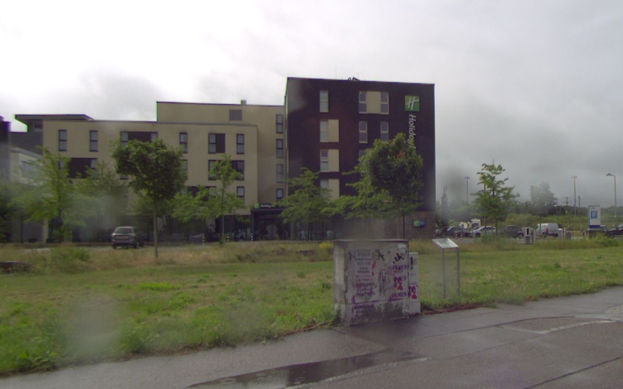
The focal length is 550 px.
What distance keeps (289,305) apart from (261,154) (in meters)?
60.9

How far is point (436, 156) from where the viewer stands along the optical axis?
58.6 metres

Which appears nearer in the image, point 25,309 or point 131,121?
point 25,309

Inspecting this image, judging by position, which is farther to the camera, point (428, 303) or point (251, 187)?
point (251, 187)

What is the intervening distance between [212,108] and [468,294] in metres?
62.8

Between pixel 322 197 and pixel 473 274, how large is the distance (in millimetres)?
35874

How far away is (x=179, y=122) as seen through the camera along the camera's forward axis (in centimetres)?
6608

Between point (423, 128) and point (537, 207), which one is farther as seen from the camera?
point (423, 128)

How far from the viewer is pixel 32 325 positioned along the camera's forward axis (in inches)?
331

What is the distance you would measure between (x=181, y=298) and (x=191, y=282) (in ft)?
13.5

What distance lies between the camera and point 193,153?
66.0m

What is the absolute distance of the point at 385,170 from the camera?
26753 millimetres

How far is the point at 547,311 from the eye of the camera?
8245mm

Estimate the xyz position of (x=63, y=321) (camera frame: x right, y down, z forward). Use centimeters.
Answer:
(-346, 174, 821)

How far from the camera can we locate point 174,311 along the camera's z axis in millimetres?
8920

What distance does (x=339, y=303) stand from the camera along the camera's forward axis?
7.51m

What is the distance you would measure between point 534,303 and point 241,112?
6269 centimetres

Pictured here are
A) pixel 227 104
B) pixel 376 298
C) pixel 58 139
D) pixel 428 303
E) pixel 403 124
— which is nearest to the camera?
pixel 376 298

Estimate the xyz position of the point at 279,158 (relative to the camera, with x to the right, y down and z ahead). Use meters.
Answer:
(-3.79, -4.25, 69.75)

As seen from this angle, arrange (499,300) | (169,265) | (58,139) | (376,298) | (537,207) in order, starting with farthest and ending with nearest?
(58,139) > (537,207) > (169,265) > (499,300) > (376,298)

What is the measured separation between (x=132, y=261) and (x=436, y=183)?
42.1 metres

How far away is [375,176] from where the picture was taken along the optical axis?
89.8ft

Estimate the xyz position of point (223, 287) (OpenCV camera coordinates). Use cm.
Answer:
(-195, 205, 1278)
